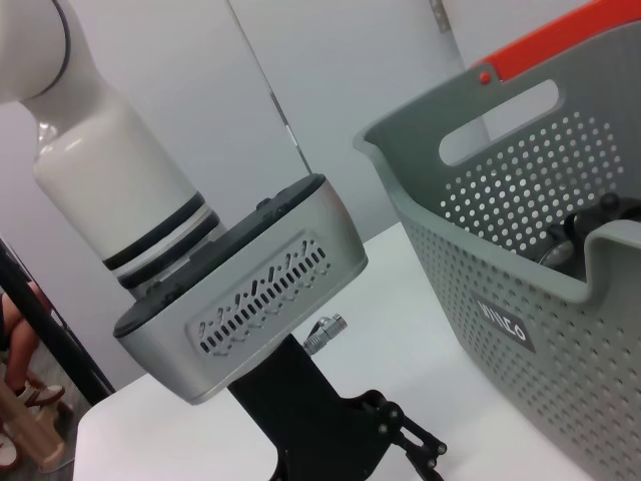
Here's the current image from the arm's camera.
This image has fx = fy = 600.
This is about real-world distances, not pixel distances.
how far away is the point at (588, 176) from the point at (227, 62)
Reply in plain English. It comes to 434 mm.
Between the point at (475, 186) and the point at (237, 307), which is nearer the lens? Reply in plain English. The point at (237, 307), it seems.
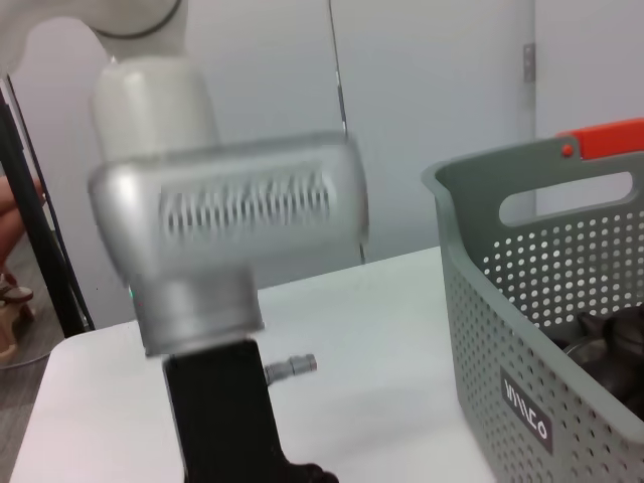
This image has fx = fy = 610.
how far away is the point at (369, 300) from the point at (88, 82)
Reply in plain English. It comes to 409 mm.
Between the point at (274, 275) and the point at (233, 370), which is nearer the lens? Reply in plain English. The point at (233, 370), it seems.
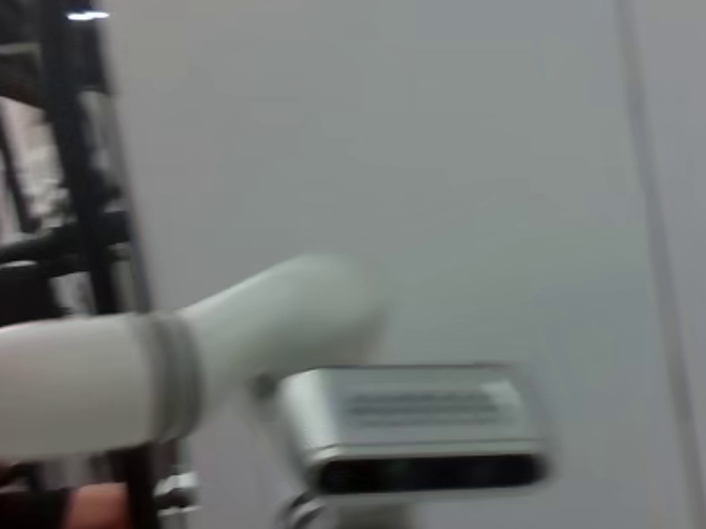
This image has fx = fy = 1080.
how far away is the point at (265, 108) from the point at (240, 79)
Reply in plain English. It comes to 27 mm.
